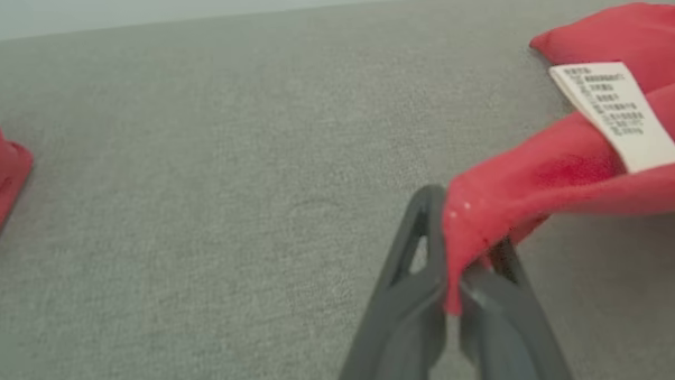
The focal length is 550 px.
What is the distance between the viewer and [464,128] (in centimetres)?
26.9

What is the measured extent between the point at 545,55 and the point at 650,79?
7.1cm

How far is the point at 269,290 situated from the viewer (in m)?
0.210

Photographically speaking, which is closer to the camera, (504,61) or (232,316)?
(232,316)

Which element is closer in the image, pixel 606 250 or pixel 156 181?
pixel 606 250

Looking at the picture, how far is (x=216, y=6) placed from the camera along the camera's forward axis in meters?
0.593

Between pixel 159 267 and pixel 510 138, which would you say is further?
pixel 510 138

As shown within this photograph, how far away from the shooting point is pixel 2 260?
23.6 centimetres

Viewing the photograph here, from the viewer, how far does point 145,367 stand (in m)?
0.194

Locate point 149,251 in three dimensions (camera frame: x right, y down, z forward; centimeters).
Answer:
(-7.5, 2.5, 23.0)

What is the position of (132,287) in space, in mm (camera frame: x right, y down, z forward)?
(-77, 37, 218)

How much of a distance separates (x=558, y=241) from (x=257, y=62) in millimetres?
218

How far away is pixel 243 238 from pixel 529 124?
0.498ft

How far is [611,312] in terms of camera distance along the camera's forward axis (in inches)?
7.37

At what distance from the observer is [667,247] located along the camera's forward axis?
0.204 m

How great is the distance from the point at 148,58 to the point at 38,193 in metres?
0.133

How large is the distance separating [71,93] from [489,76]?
243mm

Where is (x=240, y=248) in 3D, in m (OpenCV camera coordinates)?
(-0.038, 0.023, 0.226)

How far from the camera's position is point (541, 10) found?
0.386m

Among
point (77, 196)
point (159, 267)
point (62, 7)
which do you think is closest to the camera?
point (159, 267)

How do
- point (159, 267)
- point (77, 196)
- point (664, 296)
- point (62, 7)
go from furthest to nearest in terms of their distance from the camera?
point (62, 7)
point (77, 196)
point (159, 267)
point (664, 296)

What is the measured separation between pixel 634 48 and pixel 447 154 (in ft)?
0.434

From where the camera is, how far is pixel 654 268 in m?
0.199
